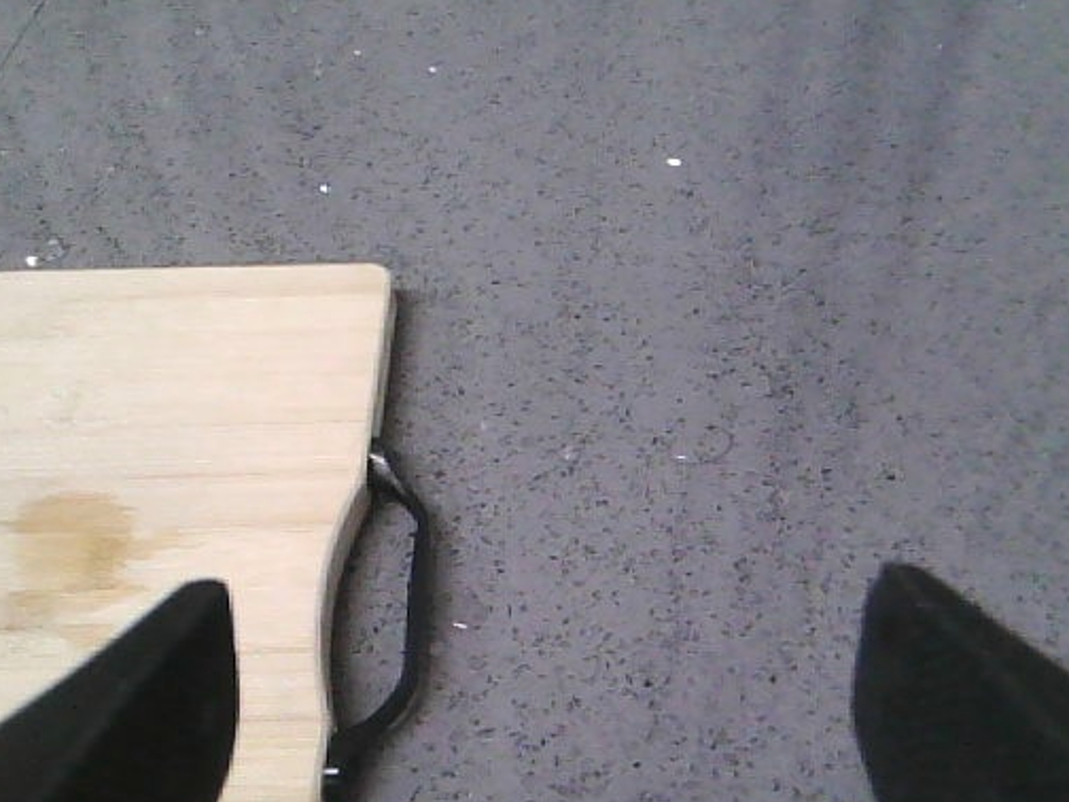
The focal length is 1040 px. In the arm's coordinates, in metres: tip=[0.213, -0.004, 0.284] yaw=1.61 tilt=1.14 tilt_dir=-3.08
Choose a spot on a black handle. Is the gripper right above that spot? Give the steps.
Black handle: at (351, 741)
Where the gripper would land: below the picture
Gap right in the picture ≈ -0.065 m
Gap up in the picture ≈ 0.063 m
Picture right, in the arm's axes = (cos(yaw), sin(yaw)) = (cos(1.61), sin(1.61)) = (-0.039, 0.999)
Picture up, in the arm's axes = (-sin(yaw), cos(yaw)) = (-0.999, -0.039)
Move = gap right × picture right + gap up × picture up = -0.065 × (-0.039, 0.999) + 0.063 × (-0.999, -0.039) = (-0.060, -0.067) m
Target = tip + move = (0.213, -0.004) + (-0.060, -0.067) = (0.153, -0.071) m
Length of the move = √((-0.060)² + (-0.067)²) = 0.090 m
Lined up (within 0.02 m)? 0.090 ≥ 0.02, so no
